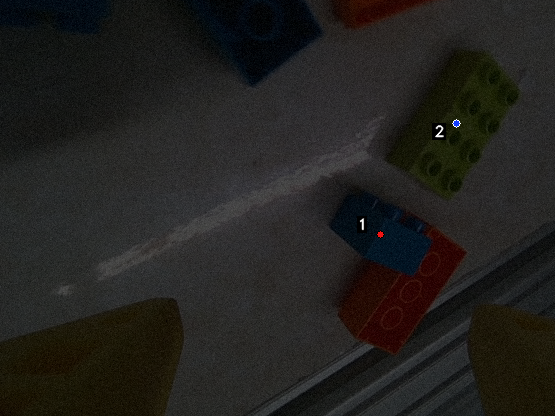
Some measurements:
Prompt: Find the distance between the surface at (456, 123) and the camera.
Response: Its depth is about 0.184m.

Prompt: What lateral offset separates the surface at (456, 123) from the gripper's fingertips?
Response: Approximately 0.058m to the right.

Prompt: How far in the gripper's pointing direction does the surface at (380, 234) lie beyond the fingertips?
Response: Estimated 0.070m.

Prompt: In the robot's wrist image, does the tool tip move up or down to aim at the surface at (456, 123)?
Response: Up, as the camera sees it.

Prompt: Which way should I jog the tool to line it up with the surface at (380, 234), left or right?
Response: The surface at (380, 234)? right.

